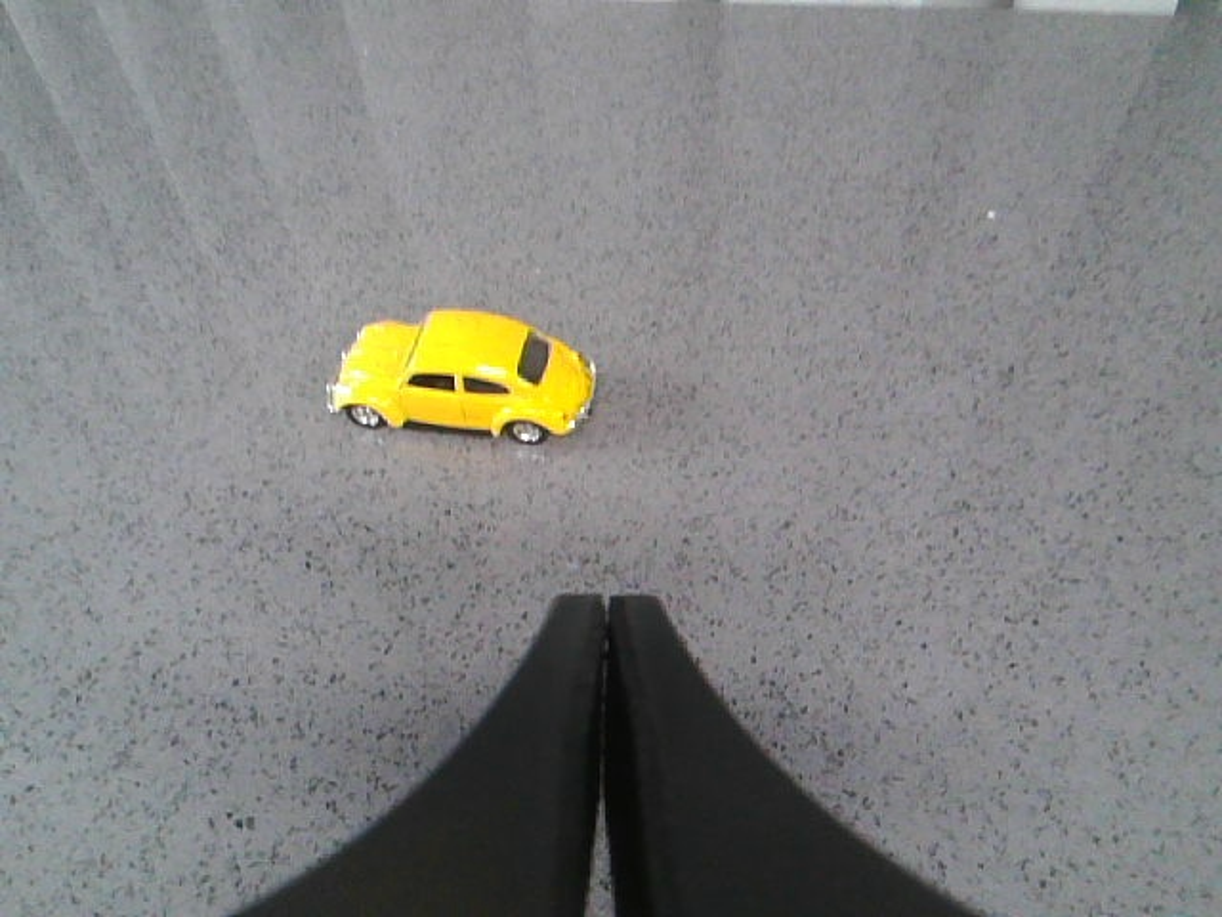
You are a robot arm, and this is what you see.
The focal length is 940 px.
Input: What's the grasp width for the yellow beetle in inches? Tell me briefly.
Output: The yellow beetle is approximately 1.9 inches in width.
